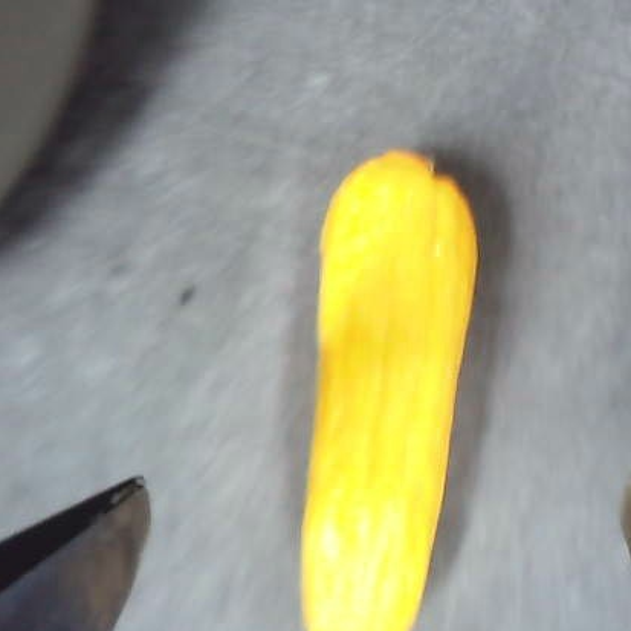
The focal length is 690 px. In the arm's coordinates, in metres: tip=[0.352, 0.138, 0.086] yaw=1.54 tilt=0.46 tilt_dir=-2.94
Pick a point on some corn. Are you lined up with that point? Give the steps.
Corn: pixel (382, 405)
Going straight down, the gripper lands at: (415, 478)
Error right in the image ≈ -0.008 m
Error up in the image ≈ 0.018 m
Image right, in the arm's axes = (cos(yaw), sin(yaw)) = (cos(1.54), sin(1.54)) = (0.031, 1.000)
Image up, in the arm's axes = (-sin(yaw), cos(yaw)) = (-1.000, 0.031)
Move = error right × image right + error up × image up = -0.008 × (0.031, 1.000) + 0.018 × (-1.000, 0.031) = (-0.018, -0.007) m
Target = tip + move = (0.352, 0.138) + (-0.018, -0.007) = (0.334, 0.131) m
Length of the move = √((-0.018)² + (-0.007)²) = 0.019 m
Lined up (within 0.02 m)? 0.019 < 0.02, so yes
